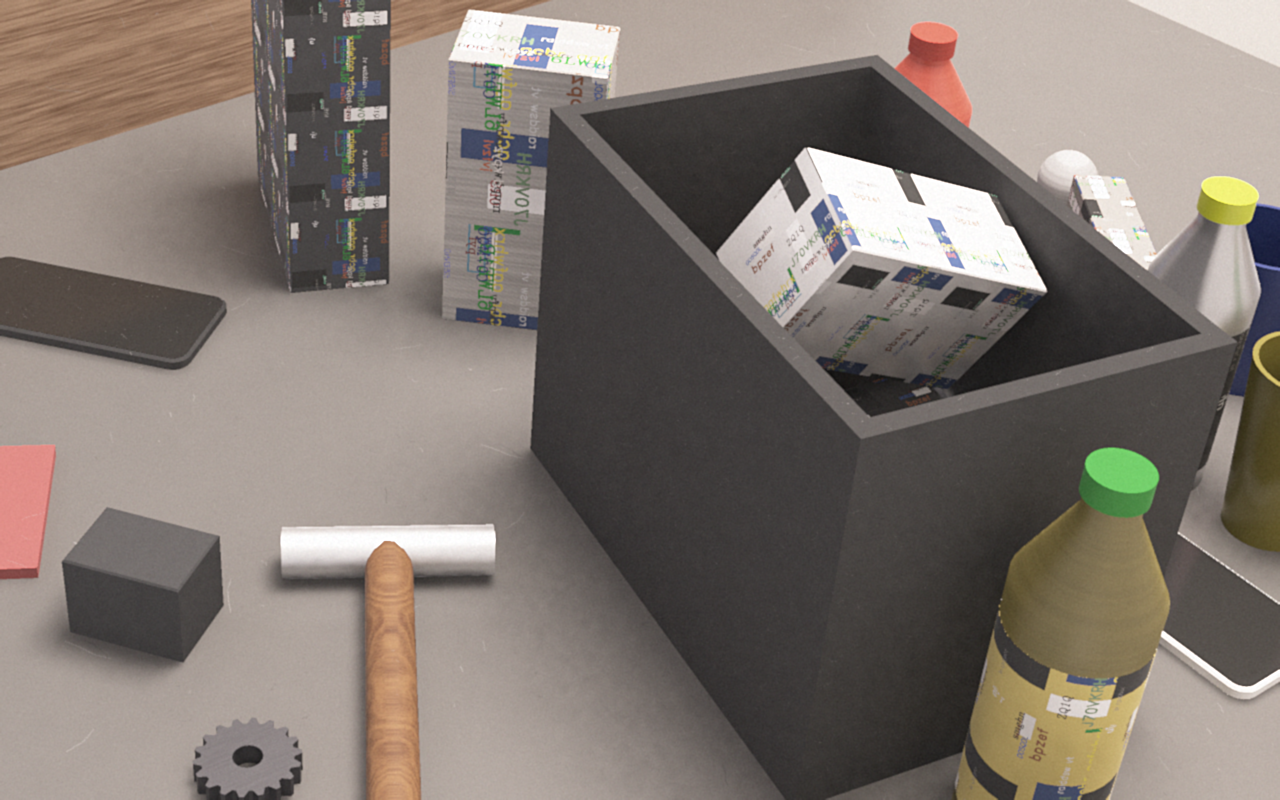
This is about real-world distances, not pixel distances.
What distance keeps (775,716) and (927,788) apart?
87mm

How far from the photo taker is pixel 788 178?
3.046 ft

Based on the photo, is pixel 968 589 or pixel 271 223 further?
pixel 271 223

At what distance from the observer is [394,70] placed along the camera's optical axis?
150.6 cm

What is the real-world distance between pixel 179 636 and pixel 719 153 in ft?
1.245

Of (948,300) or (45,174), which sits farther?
(45,174)

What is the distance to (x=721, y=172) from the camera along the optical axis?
1070 mm

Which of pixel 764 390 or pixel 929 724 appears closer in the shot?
pixel 764 390

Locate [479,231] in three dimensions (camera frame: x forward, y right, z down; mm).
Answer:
(1195, -98, -103)

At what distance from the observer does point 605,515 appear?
3.463 feet

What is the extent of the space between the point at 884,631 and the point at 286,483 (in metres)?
0.377

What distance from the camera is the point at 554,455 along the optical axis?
3.621 ft

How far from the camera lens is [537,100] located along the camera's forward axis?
1.140 m

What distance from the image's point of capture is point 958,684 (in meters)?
0.930

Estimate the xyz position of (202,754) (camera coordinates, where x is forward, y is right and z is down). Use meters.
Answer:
(0.909, -0.202, 0.164)

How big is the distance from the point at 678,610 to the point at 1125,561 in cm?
26.0

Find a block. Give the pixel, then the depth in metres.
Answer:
(143, 584), 0.948 metres

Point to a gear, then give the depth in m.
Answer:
(248, 748), 0.917 m

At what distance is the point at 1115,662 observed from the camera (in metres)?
0.827
